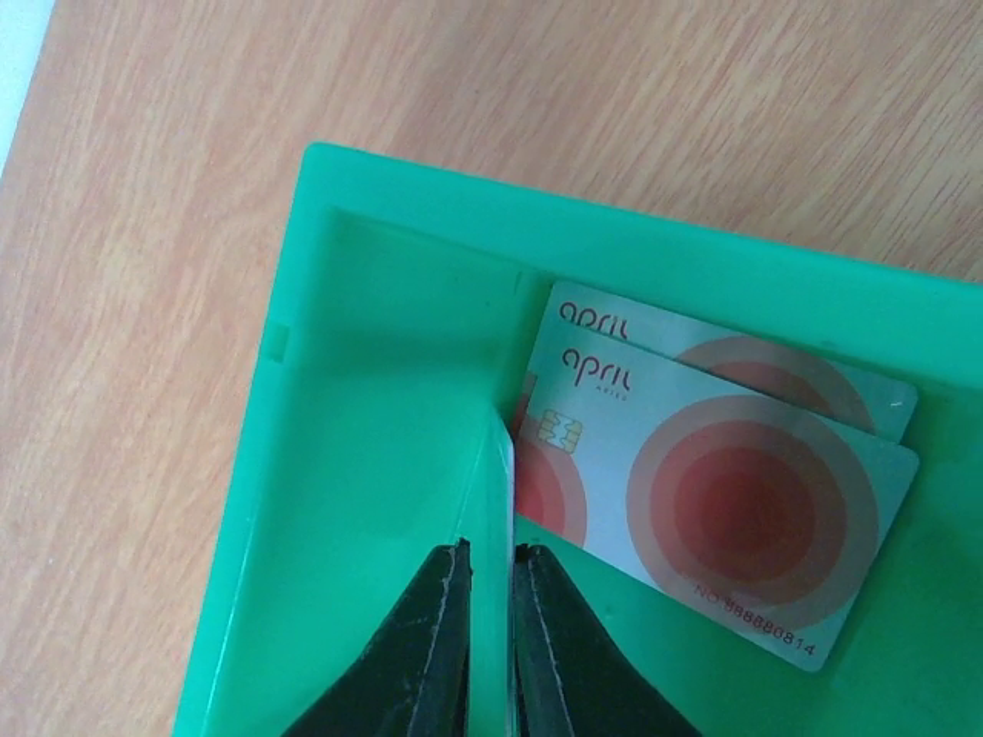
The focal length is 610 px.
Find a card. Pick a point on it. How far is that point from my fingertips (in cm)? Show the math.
Where the fingertips would meet: at (491, 578), depth ≈ 9.5 cm
Card: at (742, 502), depth ≈ 13.8 cm
Ahead = object depth - fingertip depth = 13.8 - 9.5 = 4.3 cm
Right of the fingertips ≈ 5.8 cm
Down from the fingertips ≈ -0.2 cm
Total distance = sqrt(ahead^2 + right^2 + down^2) = sqrt(4.3^2 + 5.8^2 + (-0.2)^2) = 7.2 cm
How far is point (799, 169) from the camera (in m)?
0.135
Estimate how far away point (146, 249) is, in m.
0.256
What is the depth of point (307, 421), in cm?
11.1
